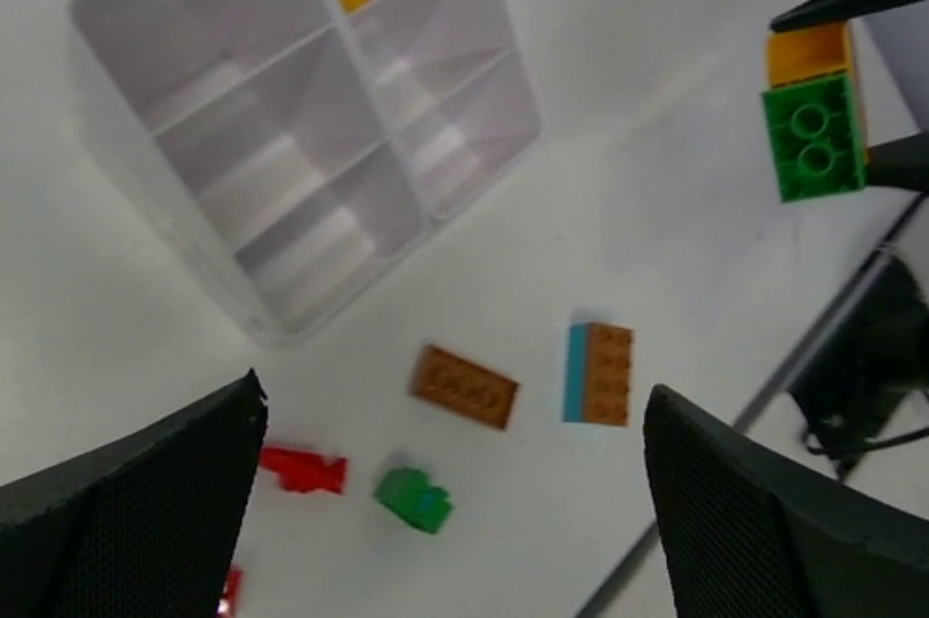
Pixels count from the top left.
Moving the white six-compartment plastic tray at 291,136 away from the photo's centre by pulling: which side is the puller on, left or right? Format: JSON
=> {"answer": "left"}
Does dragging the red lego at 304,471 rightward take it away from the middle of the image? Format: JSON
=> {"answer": "no"}
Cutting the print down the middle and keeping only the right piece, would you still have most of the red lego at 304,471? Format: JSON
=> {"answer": "no"}
